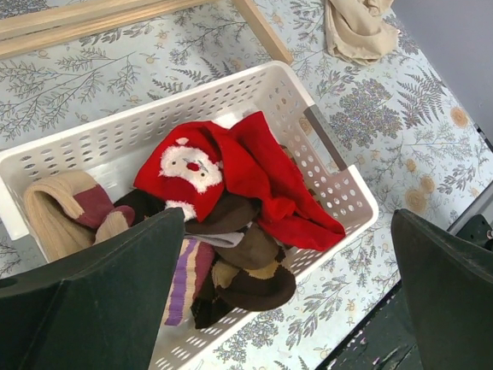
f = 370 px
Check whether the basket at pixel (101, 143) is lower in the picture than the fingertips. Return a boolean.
False
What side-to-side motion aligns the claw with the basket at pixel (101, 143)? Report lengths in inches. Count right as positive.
-6.8
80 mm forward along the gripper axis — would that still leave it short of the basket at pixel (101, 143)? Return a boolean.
True
